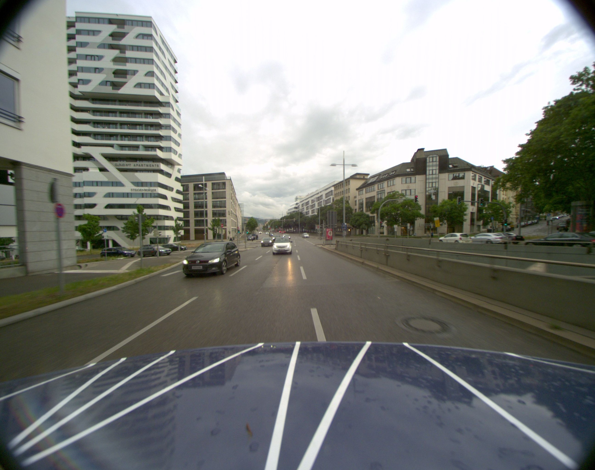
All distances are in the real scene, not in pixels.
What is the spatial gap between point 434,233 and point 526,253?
42.1 meters

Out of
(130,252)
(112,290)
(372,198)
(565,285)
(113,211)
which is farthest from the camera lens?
(372,198)

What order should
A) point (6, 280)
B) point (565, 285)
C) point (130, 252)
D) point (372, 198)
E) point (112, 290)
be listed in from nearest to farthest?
1. point (112, 290)
2. point (6, 280)
3. point (565, 285)
4. point (130, 252)
5. point (372, 198)

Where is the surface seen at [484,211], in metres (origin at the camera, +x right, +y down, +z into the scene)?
(53.69, -7.62, 60.47)

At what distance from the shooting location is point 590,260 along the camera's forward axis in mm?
9085

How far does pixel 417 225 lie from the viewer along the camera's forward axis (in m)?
60.8

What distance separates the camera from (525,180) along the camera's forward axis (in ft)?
87.1

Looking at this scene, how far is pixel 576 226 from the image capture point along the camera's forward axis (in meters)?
22.8

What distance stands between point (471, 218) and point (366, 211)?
3075 centimetres

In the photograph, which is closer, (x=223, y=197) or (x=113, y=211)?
(x=113, y=211)

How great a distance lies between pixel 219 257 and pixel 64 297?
449 cm

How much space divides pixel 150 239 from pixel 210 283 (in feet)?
219

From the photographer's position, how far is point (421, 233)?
60.6m

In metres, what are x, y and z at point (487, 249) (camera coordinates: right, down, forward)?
(12.43, 0.79, 13.76)

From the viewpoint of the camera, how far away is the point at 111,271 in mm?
11709

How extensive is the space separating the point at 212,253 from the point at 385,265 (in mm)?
7821

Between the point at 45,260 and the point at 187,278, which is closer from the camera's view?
the point at 187,278

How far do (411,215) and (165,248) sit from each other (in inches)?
2029

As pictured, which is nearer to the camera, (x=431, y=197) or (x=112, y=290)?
(x=112, y=290)

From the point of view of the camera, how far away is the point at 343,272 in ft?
29.7

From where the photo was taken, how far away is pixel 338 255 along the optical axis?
16.0m

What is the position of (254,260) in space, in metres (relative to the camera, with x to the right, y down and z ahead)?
(-3.19, 1.66, 15.17)

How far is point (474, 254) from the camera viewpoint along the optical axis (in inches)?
580
